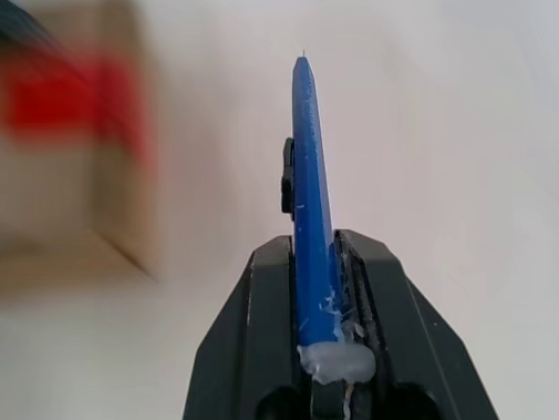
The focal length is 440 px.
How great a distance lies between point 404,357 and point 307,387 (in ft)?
0.045

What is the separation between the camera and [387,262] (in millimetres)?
74

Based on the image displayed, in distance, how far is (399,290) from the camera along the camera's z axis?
6.8 centimetres

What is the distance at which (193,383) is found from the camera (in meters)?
0.059

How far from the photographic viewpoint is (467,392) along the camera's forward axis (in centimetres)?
5.6

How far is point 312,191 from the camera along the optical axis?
3.46 inches

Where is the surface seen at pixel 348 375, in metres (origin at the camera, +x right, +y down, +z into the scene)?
(0.009, 0.022, 0.058)

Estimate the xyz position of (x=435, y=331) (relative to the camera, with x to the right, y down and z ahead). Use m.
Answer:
(0.023, 0.018, 0.064)

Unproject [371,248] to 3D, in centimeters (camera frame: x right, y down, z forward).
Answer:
(1.7, 0.7, 7.8)

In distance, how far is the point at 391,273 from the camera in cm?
7.2

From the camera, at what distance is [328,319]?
0.064 meters

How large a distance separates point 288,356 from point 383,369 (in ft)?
0.042

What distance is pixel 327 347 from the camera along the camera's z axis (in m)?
0.061

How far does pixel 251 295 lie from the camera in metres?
0.069
